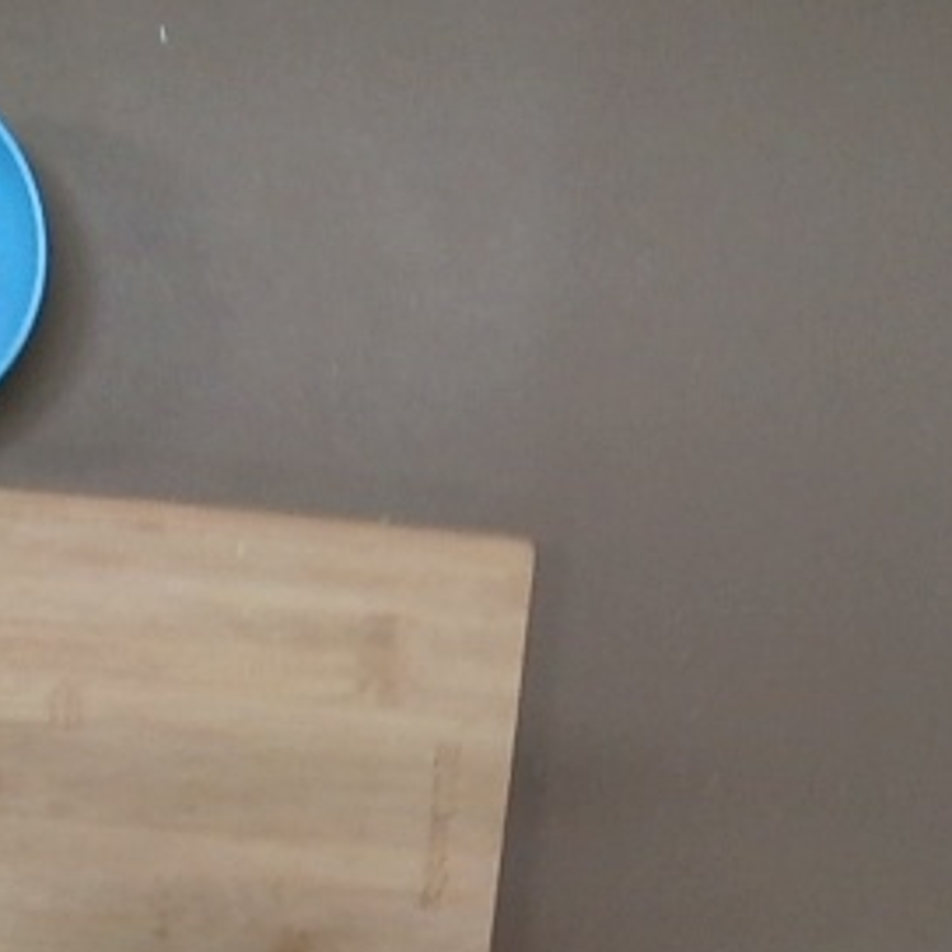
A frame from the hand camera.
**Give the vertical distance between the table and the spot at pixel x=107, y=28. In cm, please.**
0.0

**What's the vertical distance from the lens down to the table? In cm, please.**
54.5

